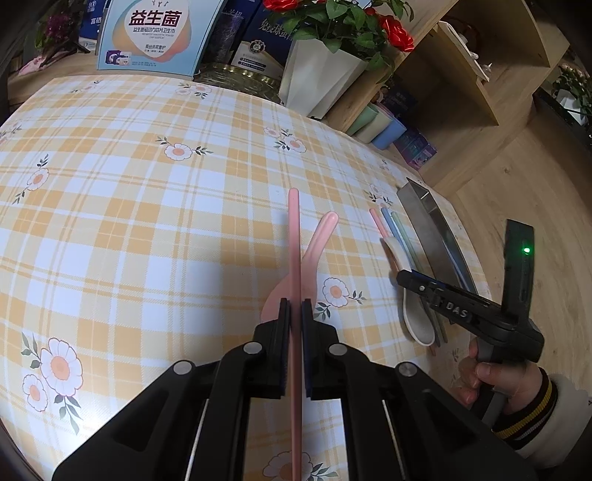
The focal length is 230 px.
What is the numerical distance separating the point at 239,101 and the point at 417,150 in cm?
61.4

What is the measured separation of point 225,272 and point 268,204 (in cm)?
9.0

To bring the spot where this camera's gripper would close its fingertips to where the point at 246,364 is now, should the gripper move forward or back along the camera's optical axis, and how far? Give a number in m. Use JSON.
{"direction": "back", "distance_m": 0.061}

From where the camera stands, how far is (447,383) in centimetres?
21.7

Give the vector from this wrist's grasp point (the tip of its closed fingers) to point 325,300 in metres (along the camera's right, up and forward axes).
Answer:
(0.028, -0.014, 0.068)

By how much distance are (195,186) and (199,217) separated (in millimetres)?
36

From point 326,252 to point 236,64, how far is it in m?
0.626

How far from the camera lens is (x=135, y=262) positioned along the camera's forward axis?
0.441 ft

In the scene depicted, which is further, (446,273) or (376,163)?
(376,163)

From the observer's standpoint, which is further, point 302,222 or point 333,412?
point 302,222

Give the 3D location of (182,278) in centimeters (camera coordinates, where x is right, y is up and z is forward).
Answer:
(-8.0, -2.3, 14.8)

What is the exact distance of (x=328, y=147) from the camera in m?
0.369

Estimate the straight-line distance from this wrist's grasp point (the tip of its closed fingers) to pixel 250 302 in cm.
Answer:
4.8

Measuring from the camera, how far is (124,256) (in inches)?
5.17

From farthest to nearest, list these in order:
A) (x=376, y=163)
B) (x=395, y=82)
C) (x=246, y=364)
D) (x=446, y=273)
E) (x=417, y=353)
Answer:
1. (x=395, y=82)
2. (x=376, y=163)
3. (x=446, y=273)
4. (x=417, y=353)
5. (x=246, y=364)

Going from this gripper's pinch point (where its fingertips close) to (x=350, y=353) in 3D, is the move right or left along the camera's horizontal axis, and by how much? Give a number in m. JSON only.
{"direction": "right", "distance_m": 0.021}

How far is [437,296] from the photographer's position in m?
0.165

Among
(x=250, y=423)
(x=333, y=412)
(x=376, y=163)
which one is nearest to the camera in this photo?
(x=250, y=423)

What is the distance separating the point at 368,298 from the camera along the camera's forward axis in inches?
8.89

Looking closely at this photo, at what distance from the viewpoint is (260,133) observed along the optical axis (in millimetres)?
293

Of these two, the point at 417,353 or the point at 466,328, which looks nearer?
the point at 466,328

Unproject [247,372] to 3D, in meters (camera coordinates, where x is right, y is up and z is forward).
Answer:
(-0.016, -0.043, 0.068)

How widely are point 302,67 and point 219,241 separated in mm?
397

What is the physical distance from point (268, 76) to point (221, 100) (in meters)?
0.361

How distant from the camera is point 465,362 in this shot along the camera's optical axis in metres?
0.161

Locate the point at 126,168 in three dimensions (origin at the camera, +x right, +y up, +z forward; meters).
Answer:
(-0.159, 0.074, 0.164)

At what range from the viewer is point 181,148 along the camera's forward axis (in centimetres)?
20.9
